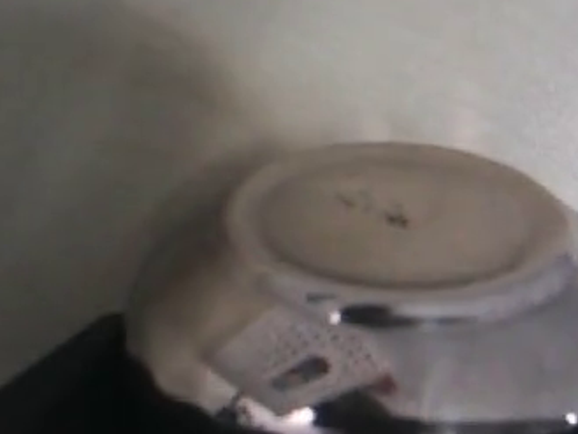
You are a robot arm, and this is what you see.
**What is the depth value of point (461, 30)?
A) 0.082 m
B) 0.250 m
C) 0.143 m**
C)

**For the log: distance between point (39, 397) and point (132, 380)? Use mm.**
19 mm

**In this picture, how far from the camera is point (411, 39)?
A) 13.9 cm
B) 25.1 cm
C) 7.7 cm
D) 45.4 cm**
A)

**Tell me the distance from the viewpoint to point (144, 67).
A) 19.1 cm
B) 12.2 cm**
B)

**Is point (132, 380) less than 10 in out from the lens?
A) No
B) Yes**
B)

